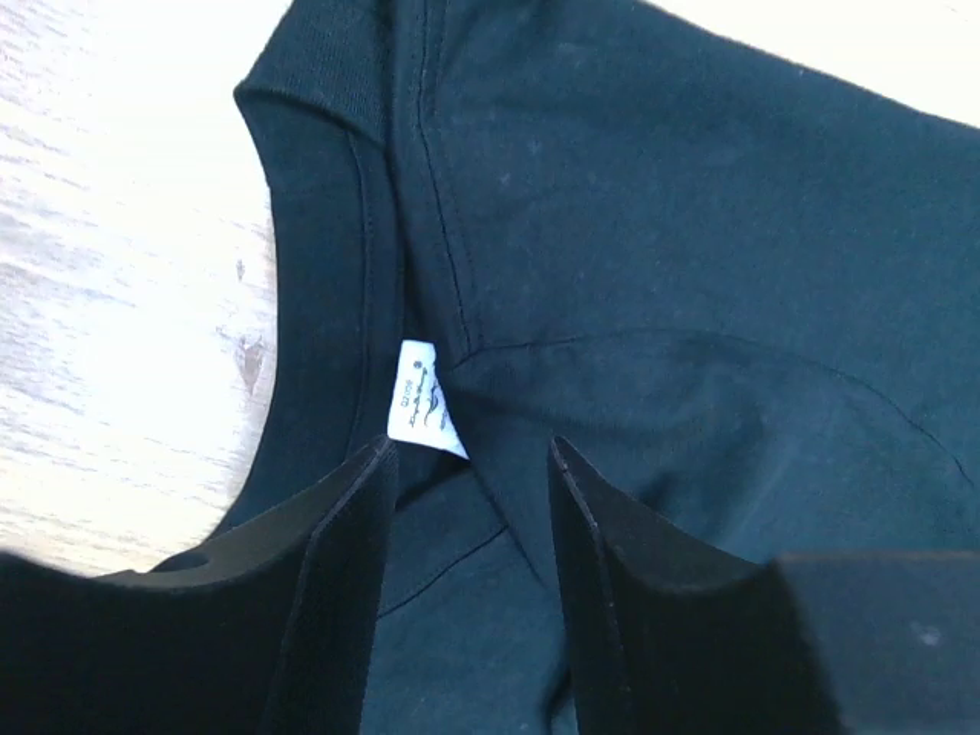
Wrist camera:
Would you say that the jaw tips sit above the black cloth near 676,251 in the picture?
No

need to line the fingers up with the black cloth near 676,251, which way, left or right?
Right

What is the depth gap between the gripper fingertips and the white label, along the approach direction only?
0.018 metres

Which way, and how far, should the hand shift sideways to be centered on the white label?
Left 0.014 metres

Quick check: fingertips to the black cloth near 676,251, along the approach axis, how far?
0.059 metres

